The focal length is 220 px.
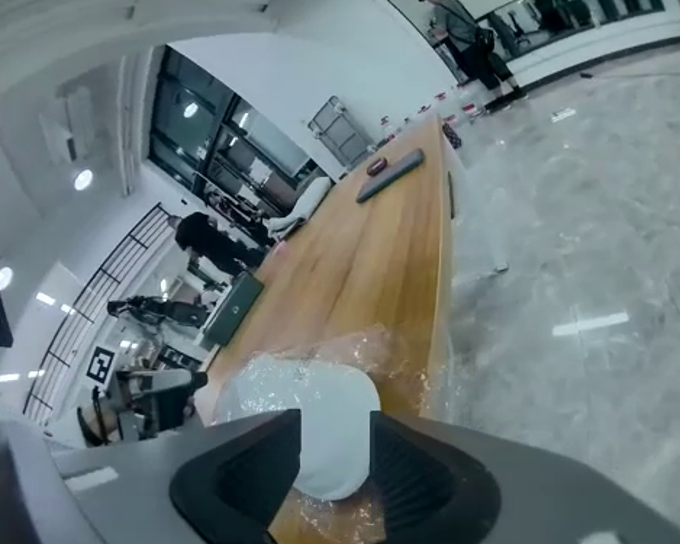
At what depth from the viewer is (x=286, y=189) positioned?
4637 mm

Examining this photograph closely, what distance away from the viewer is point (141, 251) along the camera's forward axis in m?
4.850

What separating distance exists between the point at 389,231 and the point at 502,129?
8.415 feet

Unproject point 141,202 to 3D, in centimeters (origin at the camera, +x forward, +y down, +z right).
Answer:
(516.1, -227.7, -583.6)

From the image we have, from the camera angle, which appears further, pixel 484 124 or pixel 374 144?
pixel 374 144

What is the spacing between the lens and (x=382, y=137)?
293.6 centimetres

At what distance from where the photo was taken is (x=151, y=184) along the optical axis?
16.529 ft

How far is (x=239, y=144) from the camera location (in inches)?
160.70

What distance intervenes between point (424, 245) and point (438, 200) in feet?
0.260

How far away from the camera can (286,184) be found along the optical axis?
4.550 m

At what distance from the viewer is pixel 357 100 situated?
8.824 ft

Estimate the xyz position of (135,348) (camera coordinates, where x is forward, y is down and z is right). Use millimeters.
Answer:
(4305, 1851, -5457)

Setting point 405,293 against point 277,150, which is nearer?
point 405,293

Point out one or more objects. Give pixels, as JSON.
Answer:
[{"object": "footwear", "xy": [305, 402]}]

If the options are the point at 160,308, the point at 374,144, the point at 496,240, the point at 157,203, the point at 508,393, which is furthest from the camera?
the point at 157,203

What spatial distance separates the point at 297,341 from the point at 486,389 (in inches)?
30.20

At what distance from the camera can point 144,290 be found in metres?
4.710

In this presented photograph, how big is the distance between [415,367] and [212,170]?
6.128 metres
